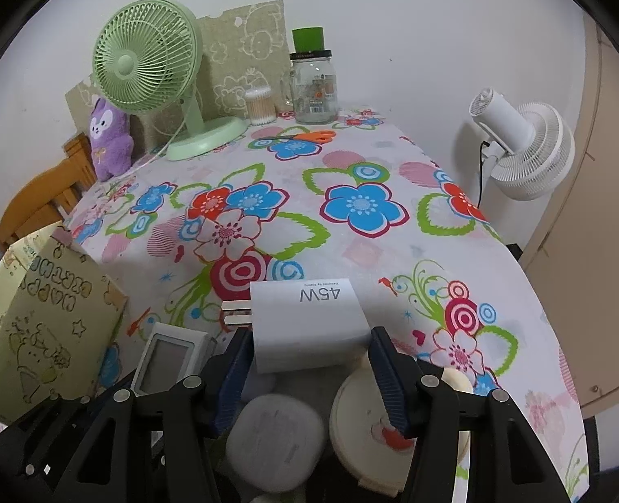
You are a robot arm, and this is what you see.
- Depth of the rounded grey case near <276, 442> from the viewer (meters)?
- 0.089 m.
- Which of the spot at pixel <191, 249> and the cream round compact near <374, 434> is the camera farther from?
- The spot at pixel <191, 249>.
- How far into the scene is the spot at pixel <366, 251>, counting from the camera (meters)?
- 0.189 m.
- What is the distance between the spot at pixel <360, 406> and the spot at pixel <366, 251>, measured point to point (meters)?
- 0.117 m.
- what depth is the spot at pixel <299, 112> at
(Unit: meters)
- 0.403 m.
